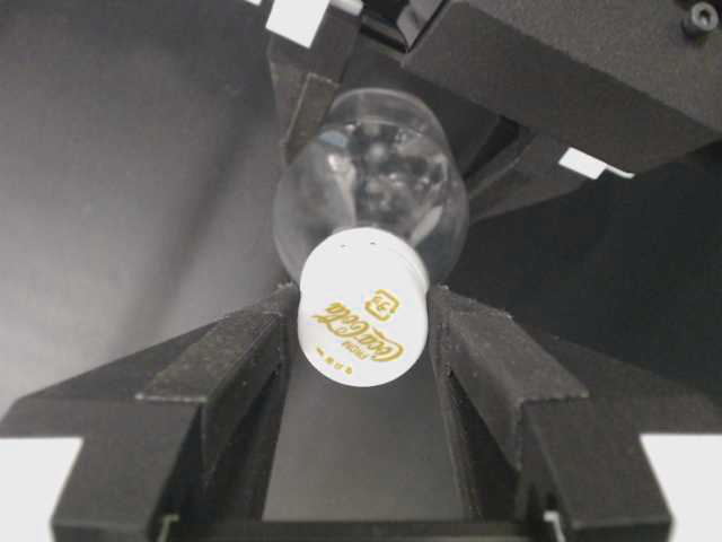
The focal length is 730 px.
Q: Depth estimate for the white bottle cap, please. Reply in plain English.
A: 0.150 m.
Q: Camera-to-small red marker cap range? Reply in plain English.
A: I can't tell, because I don't see any small red marker cap.
